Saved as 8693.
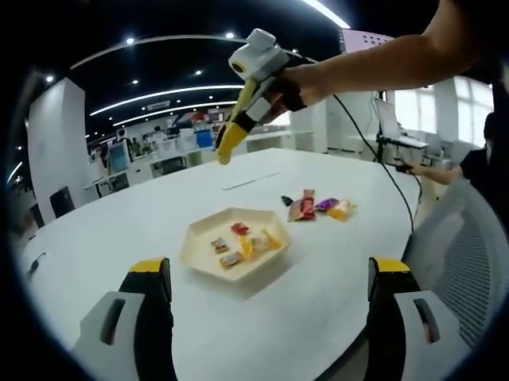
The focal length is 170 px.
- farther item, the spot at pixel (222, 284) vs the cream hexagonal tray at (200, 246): the cream hexagonal tray at (200, 246)
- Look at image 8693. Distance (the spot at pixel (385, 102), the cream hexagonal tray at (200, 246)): 139.7 cm
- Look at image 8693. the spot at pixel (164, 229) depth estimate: 39.0 cm
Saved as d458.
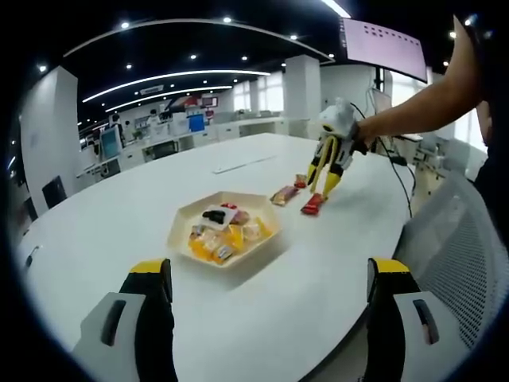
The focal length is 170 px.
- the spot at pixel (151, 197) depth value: 45.9 cm
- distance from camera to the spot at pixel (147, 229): 31.5 cm
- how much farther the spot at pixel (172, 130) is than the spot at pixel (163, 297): 208.6 cm
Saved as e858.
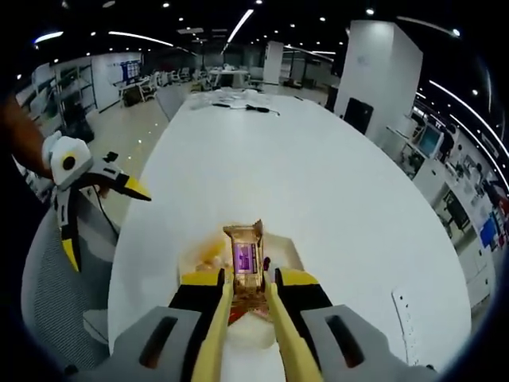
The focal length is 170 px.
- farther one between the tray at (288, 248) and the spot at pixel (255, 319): the tray at (288, 248)
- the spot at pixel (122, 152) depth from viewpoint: 205.5 cm
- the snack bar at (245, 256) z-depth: 13.3 cm
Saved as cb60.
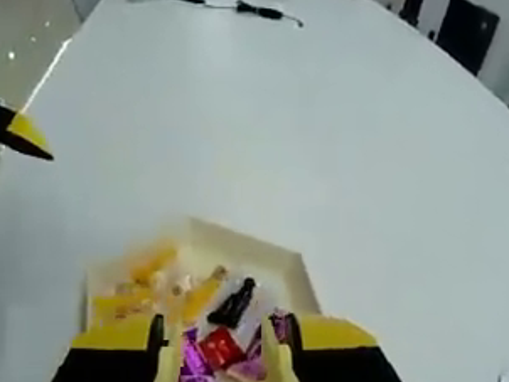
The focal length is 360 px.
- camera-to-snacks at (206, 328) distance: 30.2 cm
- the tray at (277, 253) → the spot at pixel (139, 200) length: 17.2 cm
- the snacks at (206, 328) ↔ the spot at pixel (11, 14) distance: 417.2 cm
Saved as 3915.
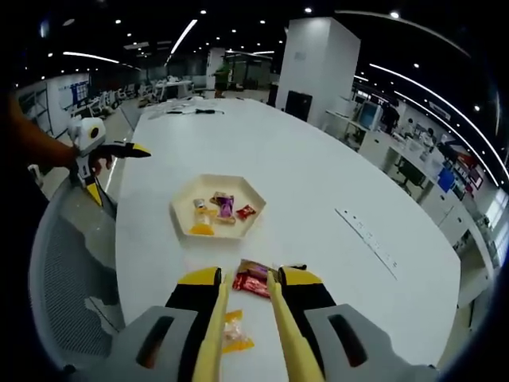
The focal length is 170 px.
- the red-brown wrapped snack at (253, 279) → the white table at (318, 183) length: 40.6 cm
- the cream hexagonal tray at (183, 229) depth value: 30.9 cm
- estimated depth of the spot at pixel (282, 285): 8.4 cm
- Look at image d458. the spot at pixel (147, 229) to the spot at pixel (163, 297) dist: 34.1 cm
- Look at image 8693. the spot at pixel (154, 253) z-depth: 29.6 cm
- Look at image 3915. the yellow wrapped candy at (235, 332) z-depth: 18.6 cm
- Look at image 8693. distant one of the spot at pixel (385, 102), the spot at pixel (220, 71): the spot at pixel (220, 71)
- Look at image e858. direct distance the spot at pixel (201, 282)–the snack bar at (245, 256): 5.5 cm
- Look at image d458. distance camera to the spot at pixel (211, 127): 243.6 cm
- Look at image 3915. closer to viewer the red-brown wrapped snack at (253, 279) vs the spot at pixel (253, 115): the red-brown wrapped snack at (253, 279)
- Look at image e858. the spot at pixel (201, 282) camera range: 8.3 cm
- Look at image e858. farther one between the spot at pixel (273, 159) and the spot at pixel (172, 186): the spot at pixel (273, 159)
